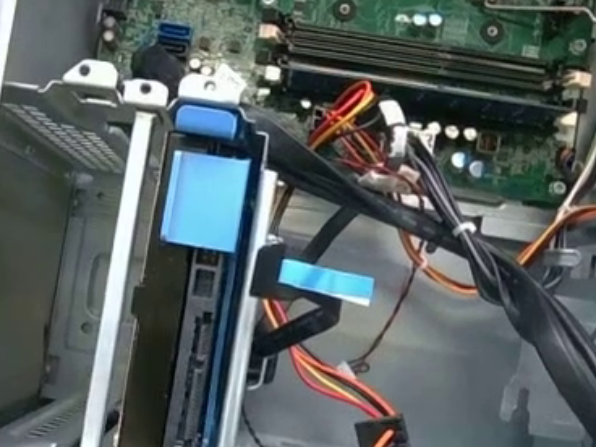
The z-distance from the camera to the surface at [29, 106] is 20.1 cm.
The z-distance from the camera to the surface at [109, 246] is 32.9 cm.
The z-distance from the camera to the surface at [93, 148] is 26.2 cm.
